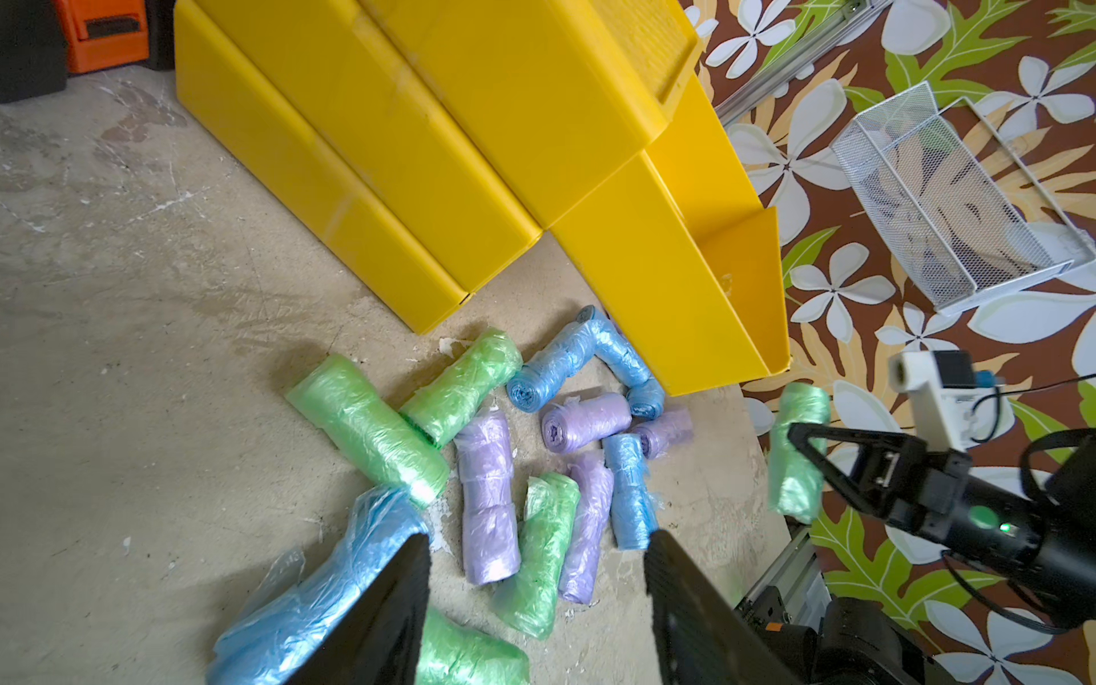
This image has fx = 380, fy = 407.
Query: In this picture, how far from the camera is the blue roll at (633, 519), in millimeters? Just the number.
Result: 356
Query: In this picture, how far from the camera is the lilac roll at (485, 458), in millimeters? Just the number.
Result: 273
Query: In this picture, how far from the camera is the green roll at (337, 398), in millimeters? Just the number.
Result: 221
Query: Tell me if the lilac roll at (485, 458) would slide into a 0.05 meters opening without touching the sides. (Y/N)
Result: Y
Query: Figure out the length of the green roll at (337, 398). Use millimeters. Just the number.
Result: 101
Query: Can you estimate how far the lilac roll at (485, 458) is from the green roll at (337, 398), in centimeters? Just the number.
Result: 10.5
